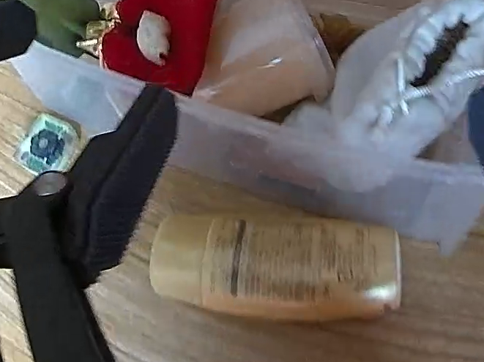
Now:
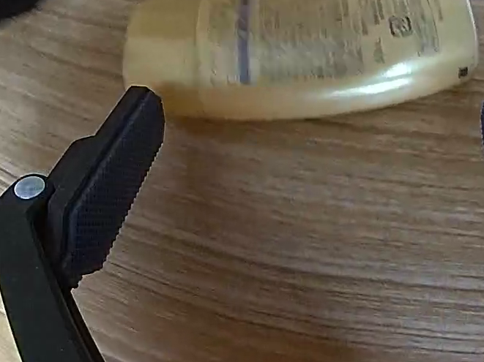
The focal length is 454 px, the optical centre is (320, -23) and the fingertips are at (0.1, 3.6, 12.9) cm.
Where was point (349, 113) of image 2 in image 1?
[303, 321]
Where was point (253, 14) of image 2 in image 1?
[244, 252]
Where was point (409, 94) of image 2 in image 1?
[347, 316]
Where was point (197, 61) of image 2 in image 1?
[201, 276]
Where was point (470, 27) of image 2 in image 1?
[396, 280]
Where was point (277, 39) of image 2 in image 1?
[258, 272]
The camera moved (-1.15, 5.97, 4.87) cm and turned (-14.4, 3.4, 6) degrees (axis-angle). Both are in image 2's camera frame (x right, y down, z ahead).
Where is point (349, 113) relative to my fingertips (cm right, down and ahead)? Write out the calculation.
Match in image 1: (303, 321)
Lens distortion: too large to triangulate
Estimated depth ≈ 12.3 cm
Right of the camera = (x - centre x) · depth / focal length = (349 - 320) · 12.3 / 454 = 0.8 cm
Down from the camera = (y - centre y) · depth / focal length = (113 - (-23)) · 12.3 / 454 = 3.7 cm
From the fingertips = (right, down, depth) - fingertips = (0.8, 3.7, 12.3) - (0.1, 3.6, 12.9) = (0.7, 0.1, -0.6) cm
Would the fingertips close on that exact spot? yes
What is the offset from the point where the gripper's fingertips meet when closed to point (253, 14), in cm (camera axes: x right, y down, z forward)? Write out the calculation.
Match in image 1: (244, 252)
Lens distortion: too large to triangulate
Estimated depth ≈ 12.8 cm
Right of the camera = (x - centre x) · depth / focal length = (253 - 320) · 12.8 / 454 = -1.9 cm
Down from the camera = (y - centre y) · depth / focal length = (14 - (-23)) · 12.8 / 454 = 1.0 cm
From the fingertips = (right, down, depth) - fingertips = (-1.9, 1.0, 12.8) - (0.1, 3.6, 12.9) = (-2.0, -2.6, -0.1) cm
Would the fingertips close on that exact spot? no
